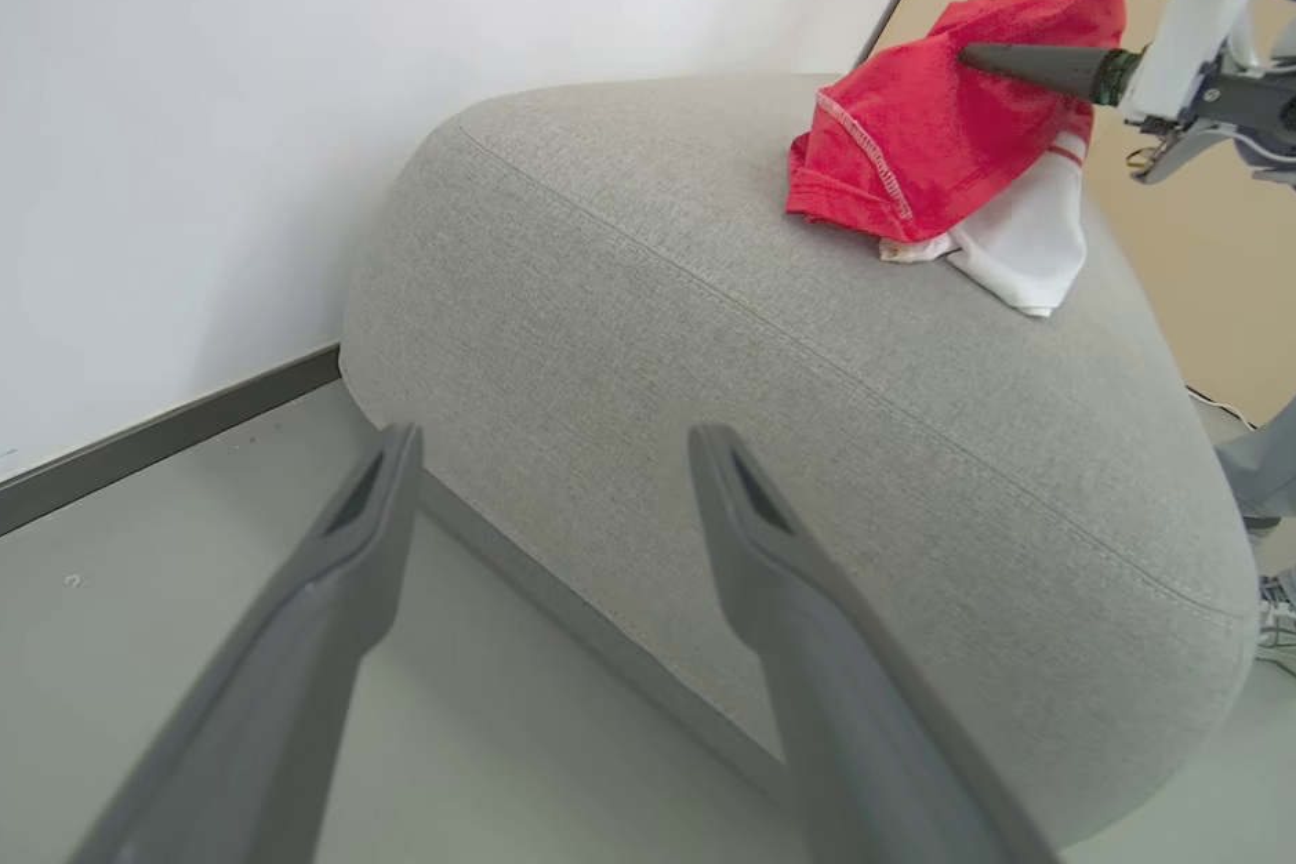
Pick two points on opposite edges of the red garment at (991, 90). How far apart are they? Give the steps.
Real span ≈ 20.3 cm
Endpoints: (801, 215), (1124, 3)
Span in pixels = √((1124 - 801)² + (215 - 3)²) = 386 px
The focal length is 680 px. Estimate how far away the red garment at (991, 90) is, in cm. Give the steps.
Distance from the camera = focal length × real span / span in pixels = 680 × 20.3 / 386 = 35.8 cm
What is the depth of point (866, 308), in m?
0.341
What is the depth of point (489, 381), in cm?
40.0
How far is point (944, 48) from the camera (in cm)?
35.8
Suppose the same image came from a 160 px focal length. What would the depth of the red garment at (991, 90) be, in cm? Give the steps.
Distance from the camera = focal length × real span / span in pixels = 160 × 20.3 / 386 = 8.4 cm
